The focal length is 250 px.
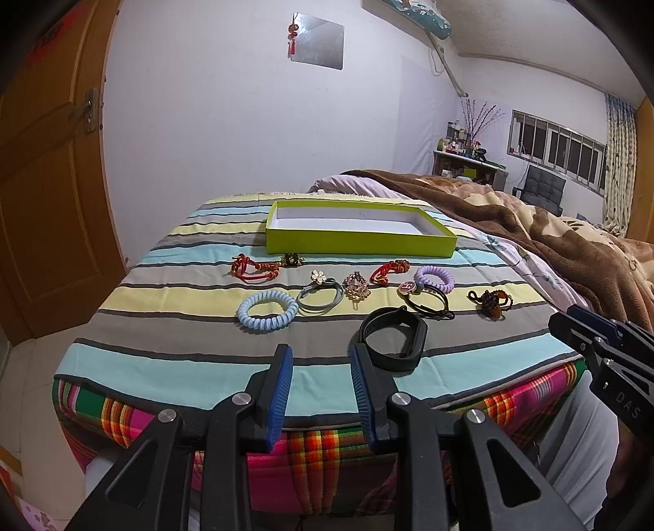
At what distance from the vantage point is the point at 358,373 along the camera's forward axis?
0.317 feet

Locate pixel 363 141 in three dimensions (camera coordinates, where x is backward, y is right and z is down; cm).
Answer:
(-164.0, 29.5, -107.4)

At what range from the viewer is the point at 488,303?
23.7cm

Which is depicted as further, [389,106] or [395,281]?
[389,106]

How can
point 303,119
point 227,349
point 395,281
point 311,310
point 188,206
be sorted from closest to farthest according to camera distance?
point 227,349 → point 311,310 → point 395,281 → point 188,206 → point 303,119

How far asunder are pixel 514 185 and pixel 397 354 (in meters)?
2.79

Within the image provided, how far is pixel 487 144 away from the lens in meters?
1.98

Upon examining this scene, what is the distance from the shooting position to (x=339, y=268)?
0.30m

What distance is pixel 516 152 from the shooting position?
1785mm

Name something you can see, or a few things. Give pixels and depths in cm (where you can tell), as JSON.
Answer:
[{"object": "dark charm", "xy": [292, 259], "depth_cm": 29.9}, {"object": "red cord bracelet", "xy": [254, 268]}, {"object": "green tray", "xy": [360, 243], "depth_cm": 32.8}, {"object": "striped cover", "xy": [164, 360], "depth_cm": 16.5}, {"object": "blue coil tie", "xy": [268, 313]}, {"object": "black band", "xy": [393, 337]}]

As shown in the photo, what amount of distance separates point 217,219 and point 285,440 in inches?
16.42

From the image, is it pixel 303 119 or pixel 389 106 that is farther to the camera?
pixel 389 106

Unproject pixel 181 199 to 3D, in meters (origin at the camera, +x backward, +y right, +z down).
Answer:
(-1.157, -0.779, -0.467)

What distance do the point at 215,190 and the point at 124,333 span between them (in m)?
1.28

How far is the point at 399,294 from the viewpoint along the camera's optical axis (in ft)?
0.87

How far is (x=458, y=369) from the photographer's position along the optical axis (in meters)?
0.17

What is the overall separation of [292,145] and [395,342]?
4.914ft

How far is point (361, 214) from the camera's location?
0.46 metres
